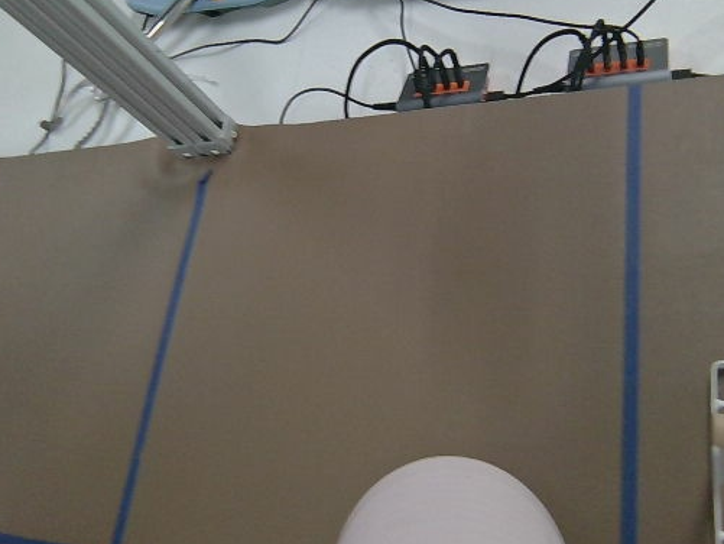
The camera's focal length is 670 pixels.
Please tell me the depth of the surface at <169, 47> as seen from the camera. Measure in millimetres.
The depth is 934 millimetres.
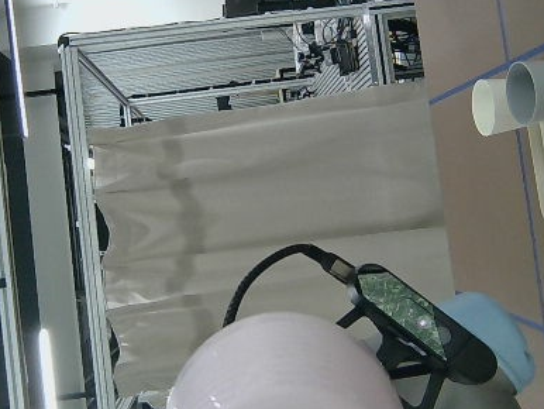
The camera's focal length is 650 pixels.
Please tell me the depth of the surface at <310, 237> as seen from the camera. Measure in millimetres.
The depth is 1969 millimetres.
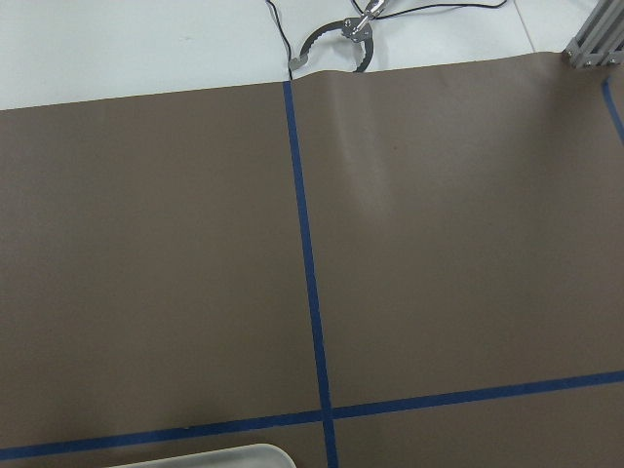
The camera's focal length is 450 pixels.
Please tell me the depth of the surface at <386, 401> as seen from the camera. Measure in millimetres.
The depth is 436 millimetres.
